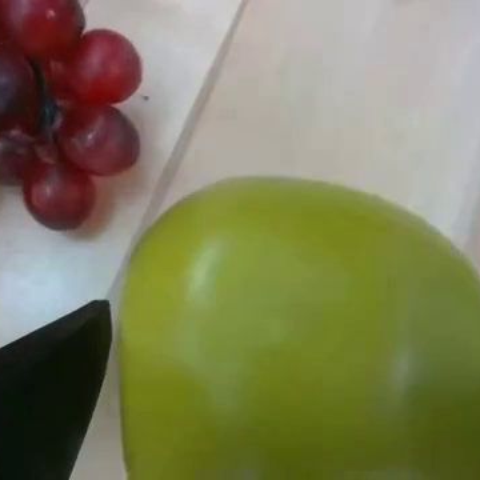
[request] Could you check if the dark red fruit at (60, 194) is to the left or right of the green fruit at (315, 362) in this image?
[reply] left
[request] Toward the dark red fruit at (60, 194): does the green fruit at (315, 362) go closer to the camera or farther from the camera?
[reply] farther
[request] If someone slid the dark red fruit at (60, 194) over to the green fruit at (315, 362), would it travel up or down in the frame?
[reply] down
